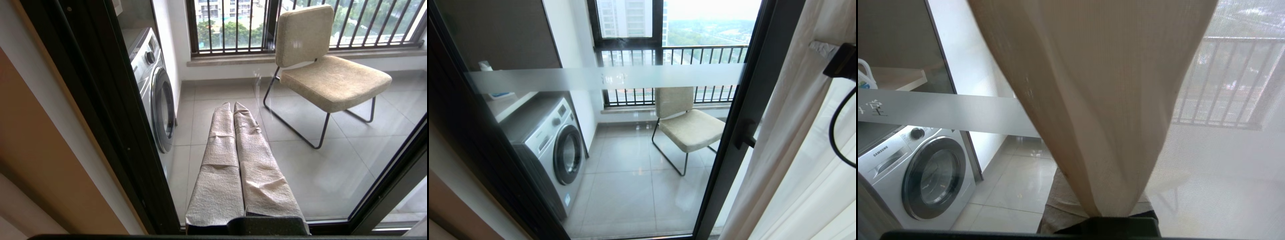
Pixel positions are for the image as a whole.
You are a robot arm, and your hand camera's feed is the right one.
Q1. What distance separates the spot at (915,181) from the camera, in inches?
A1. It's about 44.3 in away.

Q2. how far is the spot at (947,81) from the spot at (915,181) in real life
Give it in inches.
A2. Looks like 24.6 in.

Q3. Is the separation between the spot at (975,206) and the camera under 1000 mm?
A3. no

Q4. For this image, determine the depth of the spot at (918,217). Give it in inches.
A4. Around 46.0 in.

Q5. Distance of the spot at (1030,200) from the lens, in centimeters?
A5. It's 168.0 cm away.

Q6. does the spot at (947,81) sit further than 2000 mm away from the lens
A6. no

